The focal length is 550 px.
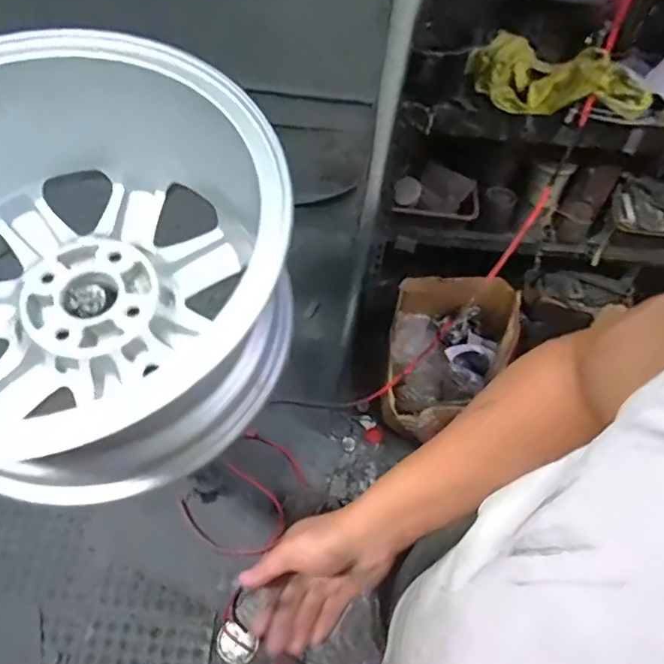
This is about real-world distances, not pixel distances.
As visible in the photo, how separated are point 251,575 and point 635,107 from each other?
1.094m

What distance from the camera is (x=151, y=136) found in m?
0.630

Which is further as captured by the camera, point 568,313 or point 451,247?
point 568,313

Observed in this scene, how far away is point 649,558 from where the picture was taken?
8.54 inches

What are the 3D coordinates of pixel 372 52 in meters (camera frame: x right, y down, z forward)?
(0.092, -0.641, 1.347)

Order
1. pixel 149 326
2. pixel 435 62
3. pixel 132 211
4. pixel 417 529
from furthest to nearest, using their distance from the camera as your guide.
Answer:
1. pixel 435 62
2. pixel 132 211
3. pixel 149 326
4. pixel 417 529

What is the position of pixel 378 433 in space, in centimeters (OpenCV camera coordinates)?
(12.8, 28.9, 154.7)

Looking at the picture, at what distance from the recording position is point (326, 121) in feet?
5.230

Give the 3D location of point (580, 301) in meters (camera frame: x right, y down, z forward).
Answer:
(0.722, -0.082, 1.660)

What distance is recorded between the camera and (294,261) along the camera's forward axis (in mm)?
1956

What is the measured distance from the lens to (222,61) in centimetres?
154.2

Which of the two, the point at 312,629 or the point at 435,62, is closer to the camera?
the point at 312,629

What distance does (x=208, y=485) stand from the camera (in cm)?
134.5

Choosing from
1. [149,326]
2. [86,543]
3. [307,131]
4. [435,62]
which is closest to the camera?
[149,326]

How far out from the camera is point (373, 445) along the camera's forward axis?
154.2cm

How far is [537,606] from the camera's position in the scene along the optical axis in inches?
10.30

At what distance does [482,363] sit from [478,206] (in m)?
0.407

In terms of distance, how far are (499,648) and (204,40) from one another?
1615 millimetres

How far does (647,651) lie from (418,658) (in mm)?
189

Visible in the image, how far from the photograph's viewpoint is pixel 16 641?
1324 mm

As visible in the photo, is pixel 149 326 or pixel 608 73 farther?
pixel 608 73

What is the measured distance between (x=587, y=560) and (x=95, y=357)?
1.491ft

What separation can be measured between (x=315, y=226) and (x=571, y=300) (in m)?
0.836
